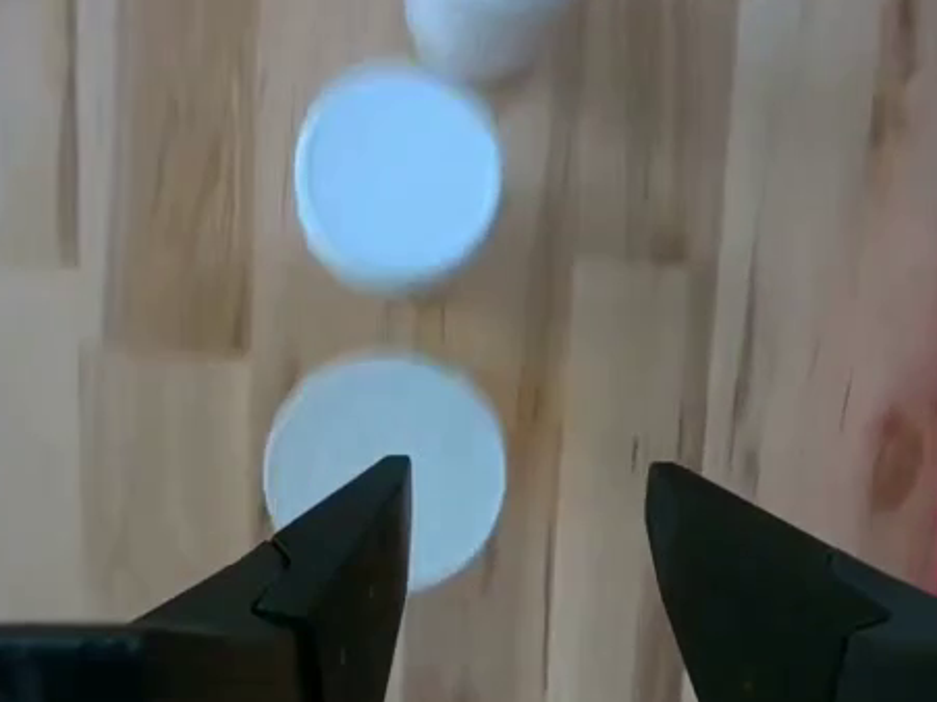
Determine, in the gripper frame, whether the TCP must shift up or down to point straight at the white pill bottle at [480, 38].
up

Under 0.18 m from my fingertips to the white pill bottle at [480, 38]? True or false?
true

